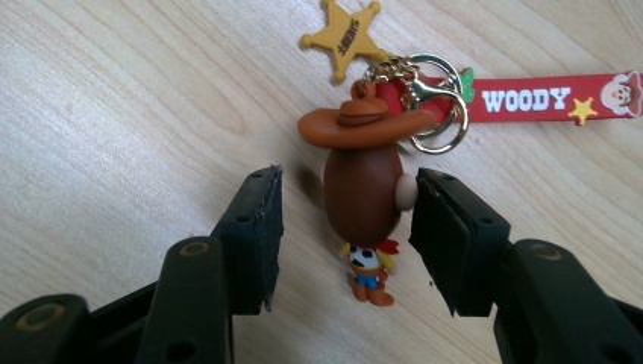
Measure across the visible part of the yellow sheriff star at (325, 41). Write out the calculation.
Actual size ≈ 2.3 cm
Opposite edges: (302, 44), (368, 36)
Size in the image = √((368 − 302)² + (44 − 36)²) = 66 px
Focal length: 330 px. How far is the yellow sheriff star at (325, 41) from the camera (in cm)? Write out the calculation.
Depth = focal length × actual size / size in the image = 330 × 2.3 / 66 = 11.5 cm
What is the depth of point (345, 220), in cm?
10.0
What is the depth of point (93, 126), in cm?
10.5
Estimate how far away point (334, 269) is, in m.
0.125
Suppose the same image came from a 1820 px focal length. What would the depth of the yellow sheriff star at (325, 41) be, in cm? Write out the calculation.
Depth = focal length × actual size / size in the image = 1820 × 2.3 / 66 = 63.4 cm
